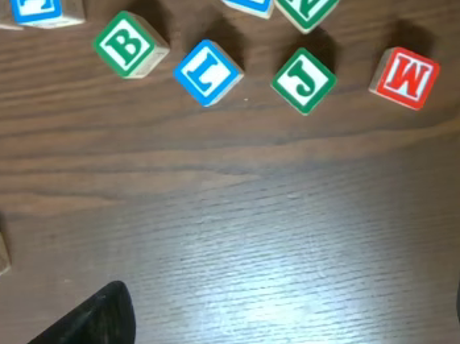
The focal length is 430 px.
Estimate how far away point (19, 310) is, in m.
0.329
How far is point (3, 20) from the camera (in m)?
0.267
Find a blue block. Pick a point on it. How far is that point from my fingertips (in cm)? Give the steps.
Where the fingertips would meet: pixel (280, 307), depth: about 9.5 cm
Blue block: pixel (208, 73), depth: about 26.1 cm
Forward = object depth - fingertip depth = 26.1 - 9.5 = 16.6 cm
Right of the fingertips: about -4.4 cm
Down from the fingertips: about -8.2 cm
Total distance = sqrt(forward^2 + right^2 + down^2) = sqrt(16.6^2 + (-4.4)^2 + (-8.2)^2) = 19.0 cm
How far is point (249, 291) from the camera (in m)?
0.318
